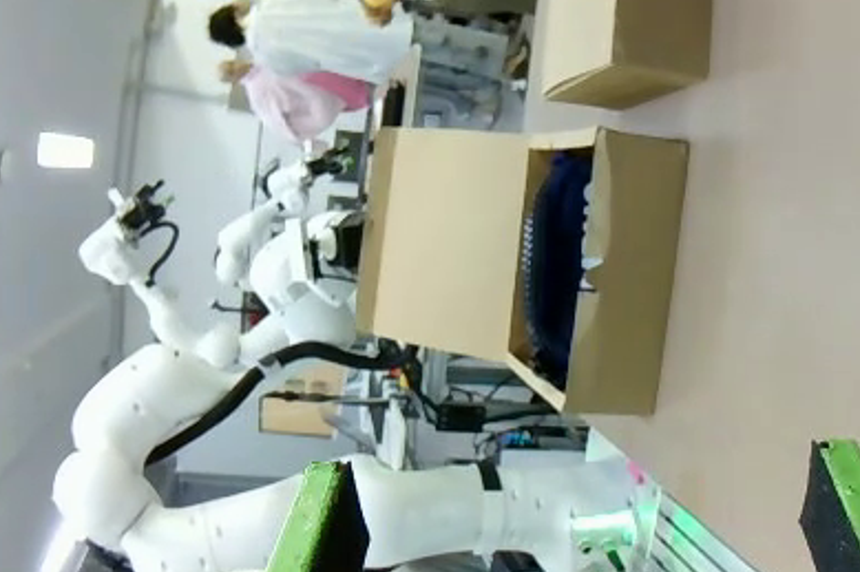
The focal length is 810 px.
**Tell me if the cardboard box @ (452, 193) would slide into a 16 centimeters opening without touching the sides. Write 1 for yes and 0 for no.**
0

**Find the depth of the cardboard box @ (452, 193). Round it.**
Looks like 91 centimeters.

